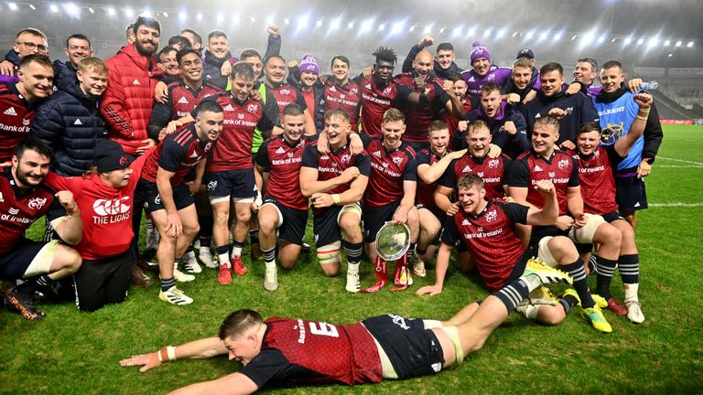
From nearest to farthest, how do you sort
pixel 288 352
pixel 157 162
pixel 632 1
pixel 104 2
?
1. pixel 288 352
2. pixel 157 162
3. pixel 104 2
4. pixel 632 1

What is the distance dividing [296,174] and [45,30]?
44026 mm

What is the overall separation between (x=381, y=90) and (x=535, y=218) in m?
3.46

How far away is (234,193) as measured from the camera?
5.54 meters

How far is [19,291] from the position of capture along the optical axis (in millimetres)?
4191

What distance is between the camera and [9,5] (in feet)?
119

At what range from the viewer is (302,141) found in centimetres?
561

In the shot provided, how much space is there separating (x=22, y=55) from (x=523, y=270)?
6.26 metres

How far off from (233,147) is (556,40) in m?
60.0

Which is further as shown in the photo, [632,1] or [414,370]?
[632,1]

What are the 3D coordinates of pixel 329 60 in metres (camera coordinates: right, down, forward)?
(-2.56, -15.65, 49.28)

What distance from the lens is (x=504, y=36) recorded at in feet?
178

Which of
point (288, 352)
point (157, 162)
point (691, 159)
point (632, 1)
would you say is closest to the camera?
point (288, 352)

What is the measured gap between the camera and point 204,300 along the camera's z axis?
15.3 feet

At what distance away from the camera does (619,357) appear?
11.9 ft

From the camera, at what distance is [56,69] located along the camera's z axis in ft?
15.7

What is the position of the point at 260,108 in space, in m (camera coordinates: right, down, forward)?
(-1.21, -1.19, 5.73)

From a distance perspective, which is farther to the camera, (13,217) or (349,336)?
(13,217)

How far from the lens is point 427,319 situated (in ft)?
13.5

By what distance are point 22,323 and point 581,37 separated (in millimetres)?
63041

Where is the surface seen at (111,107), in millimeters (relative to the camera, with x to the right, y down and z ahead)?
(-2745, -1030, 4922)

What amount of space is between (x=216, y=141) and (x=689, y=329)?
545 centimetres

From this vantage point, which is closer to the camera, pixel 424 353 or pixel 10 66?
pixel 424 353
